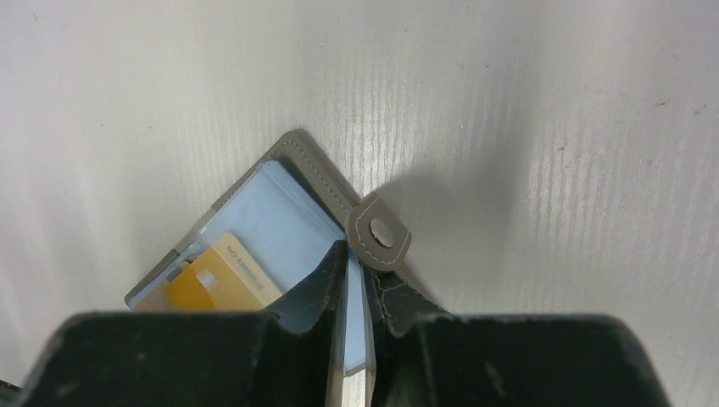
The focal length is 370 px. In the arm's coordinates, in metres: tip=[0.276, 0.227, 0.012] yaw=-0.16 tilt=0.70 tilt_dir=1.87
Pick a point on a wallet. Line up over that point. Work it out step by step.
Wallet: at (260, 239)
Going straight down, the gripper lands at: (360, 239)
Gap right in the picture ≈ -0.047 m
Gap up in the picture ≈ -0.005 m
Picture right, in the arm's axes = (cos(yaw), sin(yaw)) = (cos(-0.16), sin(-0.16)) = (0.987, -0.159)
Picture up, in the arm's axes = (-sin(yaw), cos(yaw)) = (0.159, 0.987)
Move = gap right × picture right + gap up × picture up = -0.047 × (0.987, -0.159) + (-0.005) × (0.159, 0.987) = (-0.047, 0.003) m
Goal = tip + move = (0.276, 0.227) + (-0.047, 0.003) = (0.229, 0.230) m
Length of the move = √((-0.047)² + 0.003²) = 0.047 m
Lined up already (within 0.02 m)? 0.047 ≥ 0.02, so no
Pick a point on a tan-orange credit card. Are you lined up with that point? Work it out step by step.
Tan-orange credit card: at (223, 283)
Going straight down, the gripper lands at: (360, 239)
Gap right in the picture ≈ -0.068 m
Gap up in the picture ≈ -0.029 m
Picture right, in the arm's axes = (cos(yaw), sin(yaw)) = (cos(-0.16), sin(-0.16)) = (0.987, -0.159)
Picture up, in the arm's axes = (-sin(yaw), cos(yaw)) = (0.159, 0.987)
Move = gap right × picture right + gap up × picture up = -0.068 × (0.987, -0.159) + (-0.029) × (0.159, 0.987) = (-0.072, -0.018) m
Goal = tip + move = (0.276, 0.227) + (-0.072, -0.018) = (0.204, 0.209) m
Length of the move = √((-0.072)² + (-0.018)²) = 0.074 m
Lined up (within 0.02 m)? 0.074 ≥ 0.02, so no
